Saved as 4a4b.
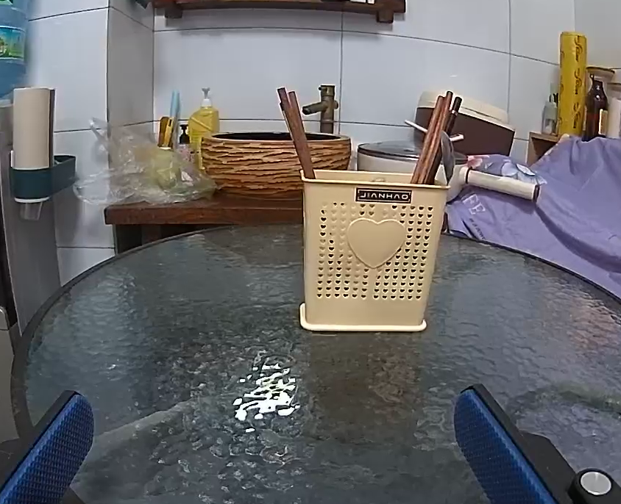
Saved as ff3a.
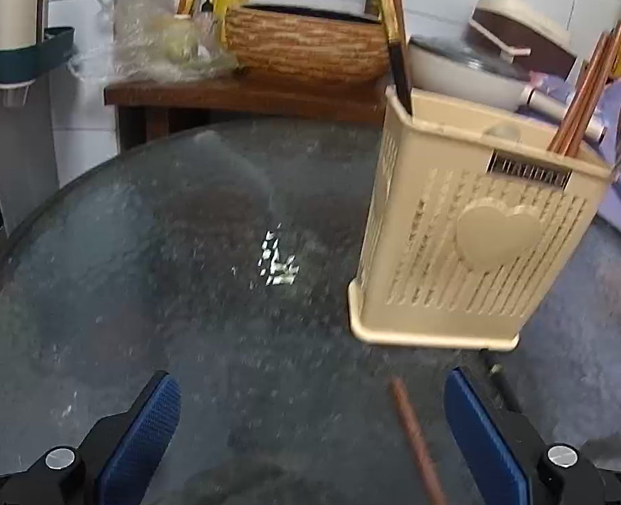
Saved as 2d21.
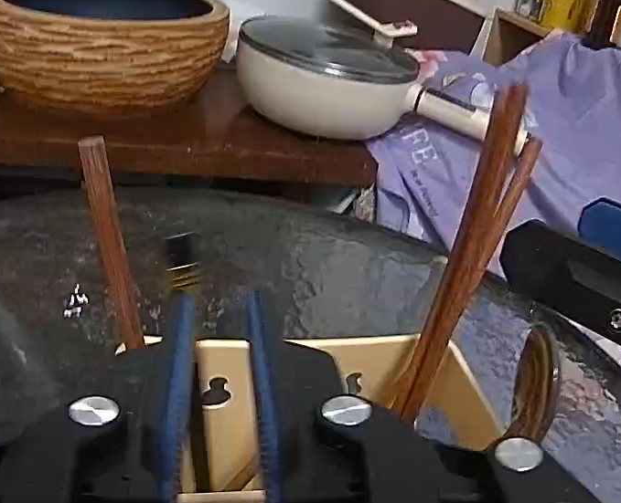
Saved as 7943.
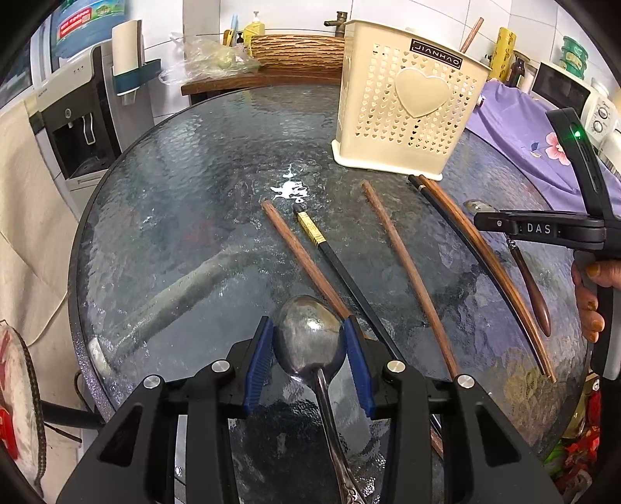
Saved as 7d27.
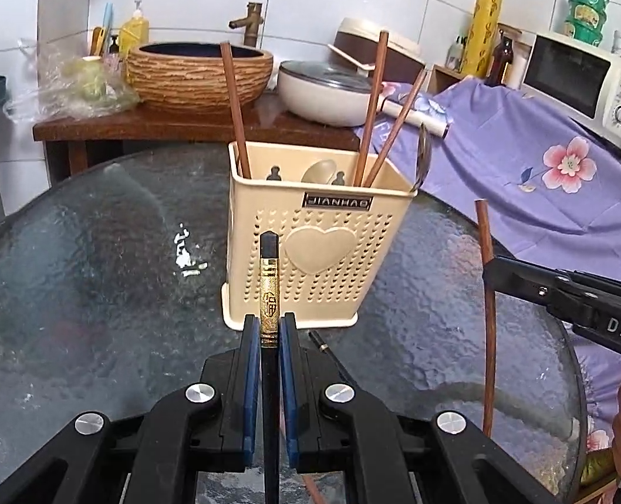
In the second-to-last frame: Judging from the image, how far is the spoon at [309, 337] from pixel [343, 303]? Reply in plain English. Best guess: 0.04 m.
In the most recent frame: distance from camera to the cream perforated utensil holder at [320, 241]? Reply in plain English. Around 0.28 m.
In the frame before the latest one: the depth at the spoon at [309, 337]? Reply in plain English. 0.11 m.
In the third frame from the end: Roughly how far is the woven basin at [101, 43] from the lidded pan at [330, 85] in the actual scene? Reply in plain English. Just about 0.30 m.
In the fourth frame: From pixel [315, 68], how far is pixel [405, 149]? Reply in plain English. Straight line: 0.63 m.
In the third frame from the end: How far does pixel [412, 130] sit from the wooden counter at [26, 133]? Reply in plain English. roughly 0.56 m
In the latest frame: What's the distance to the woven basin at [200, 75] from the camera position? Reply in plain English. Looks like 0.69 m.
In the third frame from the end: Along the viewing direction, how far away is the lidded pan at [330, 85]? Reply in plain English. About 0.72 m from the camera.
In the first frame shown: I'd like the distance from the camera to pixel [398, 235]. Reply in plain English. I'd estimate 0.43 m.
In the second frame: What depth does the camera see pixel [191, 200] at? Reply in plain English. Estimated at 0.40 m.
